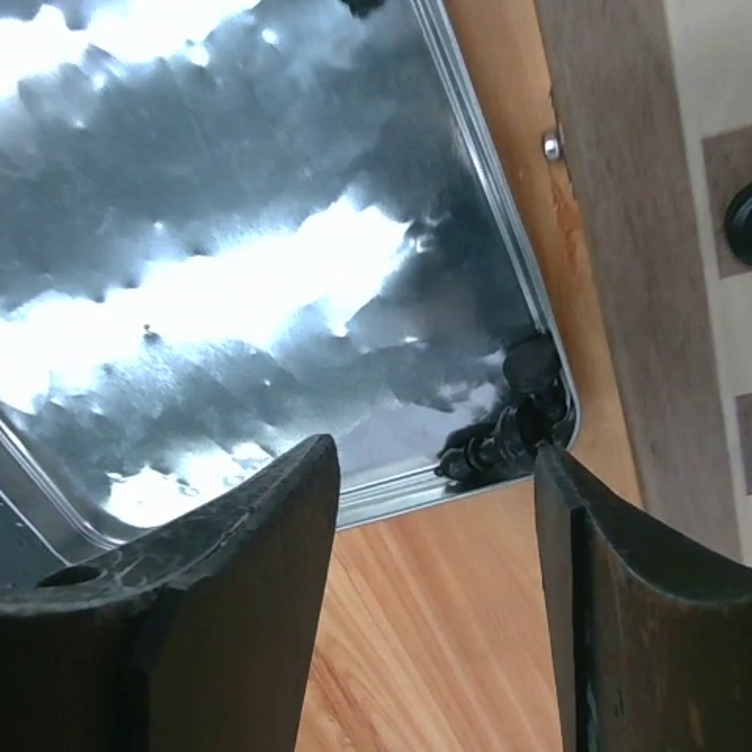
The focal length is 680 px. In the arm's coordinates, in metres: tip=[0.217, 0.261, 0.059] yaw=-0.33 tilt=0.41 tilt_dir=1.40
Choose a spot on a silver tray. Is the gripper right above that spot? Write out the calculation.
Silver tray: at (165, 246)
Going straight down, the gripper lands at: (451, 363)
Error right in the image ~ -0.076 m
Error up in the image ~ 0.032 m
Image right, in the arm's axes = (cos(yaw), sin(yaw)) = (cos(-0.33), sin(-0.33)) = (0.946, -0.324)
Image up, in the arm's axes = (-sin(yaw), cos(yaw)) = (0.324, 0.946)
Move = error right * image right + error up * image up = -0.076 * (0.946, -0.324) + 0.032 * (0.324, 0.946) = (-0.062, 0.055) m
New position = tip + move = (0.217, 0.261) + (-0.062, 0.055) = (0.155, 0.316) m
Length of the move = sqrt((-0.062)**2 + 0.055**2) = 0.083 m
Lined up (within 0.02 m)? 0.083 >= 0.02, so no
